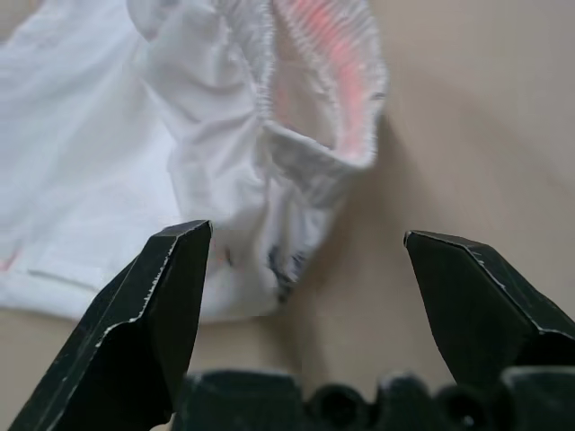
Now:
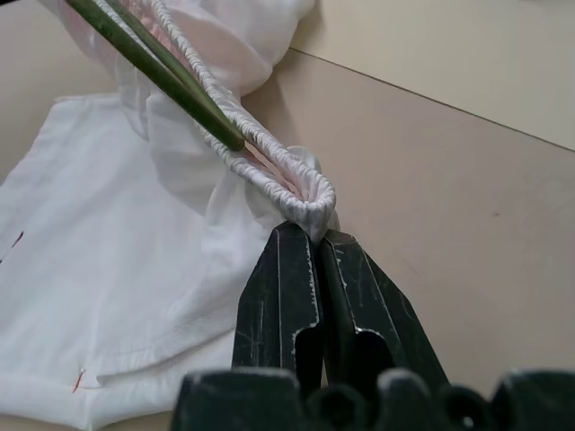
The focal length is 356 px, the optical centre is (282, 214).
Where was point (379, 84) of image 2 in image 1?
out of view
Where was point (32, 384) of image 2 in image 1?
hidden
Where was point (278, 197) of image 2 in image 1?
moved
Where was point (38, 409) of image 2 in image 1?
hidden
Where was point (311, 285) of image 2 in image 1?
on the gripper
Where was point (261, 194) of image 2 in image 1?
moved
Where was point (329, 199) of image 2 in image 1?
moved
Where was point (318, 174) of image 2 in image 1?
moved
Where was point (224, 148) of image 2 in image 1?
moved
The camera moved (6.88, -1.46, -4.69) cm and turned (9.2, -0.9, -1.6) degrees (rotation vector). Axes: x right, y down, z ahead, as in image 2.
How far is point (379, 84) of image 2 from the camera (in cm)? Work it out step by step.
Same point in image 1: out of view, so can't triangulate
Depth ≈ 27.4 cm
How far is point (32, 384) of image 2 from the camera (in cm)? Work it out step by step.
Same point in image 1: hidden, so can't triangulate
Depth ≈ 17.6 cm
